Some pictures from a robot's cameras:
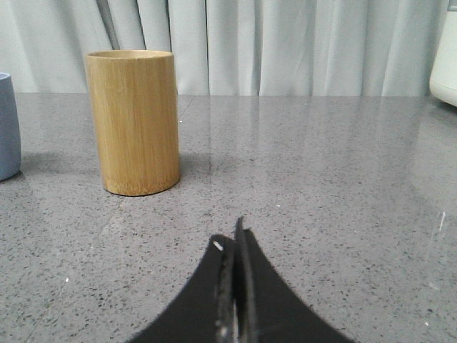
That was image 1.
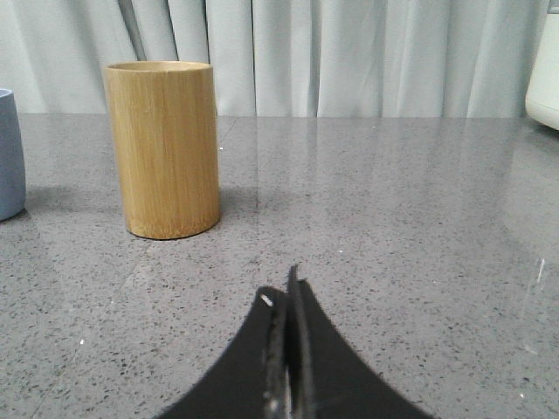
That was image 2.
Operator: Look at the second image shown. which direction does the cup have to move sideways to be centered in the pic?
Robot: Right
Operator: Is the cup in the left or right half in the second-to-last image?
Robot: Left
